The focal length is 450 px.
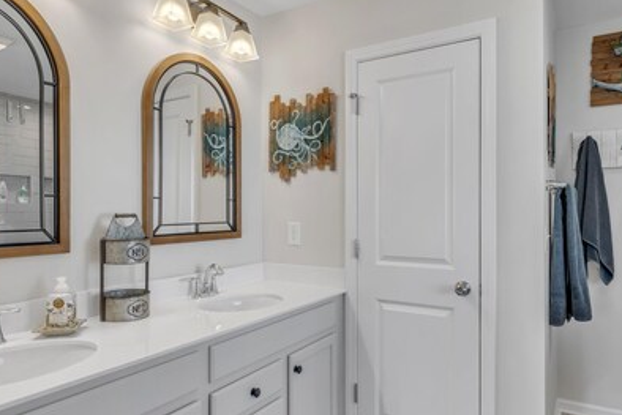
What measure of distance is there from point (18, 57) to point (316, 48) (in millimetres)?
1401

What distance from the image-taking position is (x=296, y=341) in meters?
1.91

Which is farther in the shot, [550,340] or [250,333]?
[550,340]

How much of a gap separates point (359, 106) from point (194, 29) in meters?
0.85

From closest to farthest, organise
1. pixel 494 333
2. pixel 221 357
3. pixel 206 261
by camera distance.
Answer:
pixel 221 357 → pixel 494 333 → pixel 206 261

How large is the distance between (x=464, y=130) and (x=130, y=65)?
1459mm

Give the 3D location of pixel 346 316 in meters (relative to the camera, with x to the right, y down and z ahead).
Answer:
(0.18, 0.56, 2.26)

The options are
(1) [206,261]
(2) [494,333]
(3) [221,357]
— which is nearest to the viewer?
(3) [221,357]

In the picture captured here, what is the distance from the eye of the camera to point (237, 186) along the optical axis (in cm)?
242

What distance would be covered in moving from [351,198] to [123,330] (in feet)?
3.94

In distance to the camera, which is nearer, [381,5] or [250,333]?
[250,333]

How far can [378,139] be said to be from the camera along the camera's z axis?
7.16ft

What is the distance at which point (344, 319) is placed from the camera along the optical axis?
226 centimetres

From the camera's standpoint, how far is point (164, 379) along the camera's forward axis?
133 cm

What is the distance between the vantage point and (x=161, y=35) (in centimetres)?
203

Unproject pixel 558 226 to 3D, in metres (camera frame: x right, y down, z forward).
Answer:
(1.13, 0.09, 2.02)

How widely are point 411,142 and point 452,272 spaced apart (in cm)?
63

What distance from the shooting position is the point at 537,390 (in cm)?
179

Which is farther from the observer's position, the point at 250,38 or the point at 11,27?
the point at 250,38

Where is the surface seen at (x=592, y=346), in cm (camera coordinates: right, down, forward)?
(172, 85, 266)

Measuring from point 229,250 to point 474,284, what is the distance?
1.24m

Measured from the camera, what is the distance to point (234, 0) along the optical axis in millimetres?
2443

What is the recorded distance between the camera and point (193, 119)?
2188 mm
